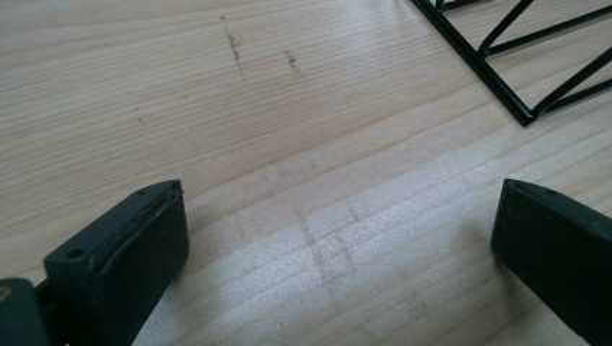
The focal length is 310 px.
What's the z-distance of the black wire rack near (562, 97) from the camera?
12.2 cm
